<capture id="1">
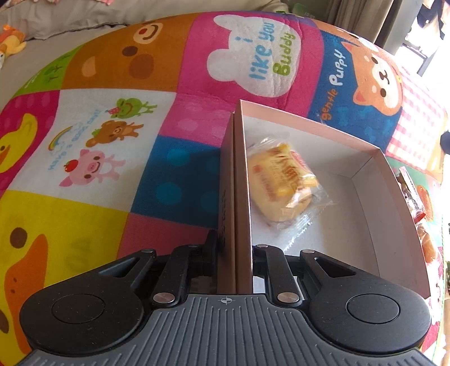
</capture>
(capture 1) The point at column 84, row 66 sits 0.23 m from the camera.
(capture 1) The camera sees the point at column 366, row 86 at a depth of 0.27 m.
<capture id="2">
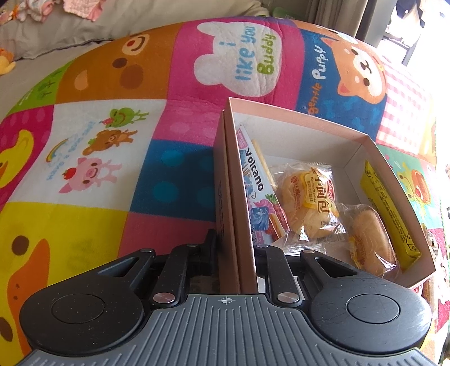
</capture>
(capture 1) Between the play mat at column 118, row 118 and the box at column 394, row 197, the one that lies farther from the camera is the play mat.
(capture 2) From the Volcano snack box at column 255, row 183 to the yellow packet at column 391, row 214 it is 0.15 m.
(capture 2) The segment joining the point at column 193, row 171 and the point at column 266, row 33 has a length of 0.25 m.
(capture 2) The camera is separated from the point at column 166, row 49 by 0.25 m.
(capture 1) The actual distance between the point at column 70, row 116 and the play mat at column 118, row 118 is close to 0.10 m.
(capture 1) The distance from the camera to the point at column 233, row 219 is 0.11 m.
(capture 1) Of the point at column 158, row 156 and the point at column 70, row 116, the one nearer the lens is the point at column 158, row 156.
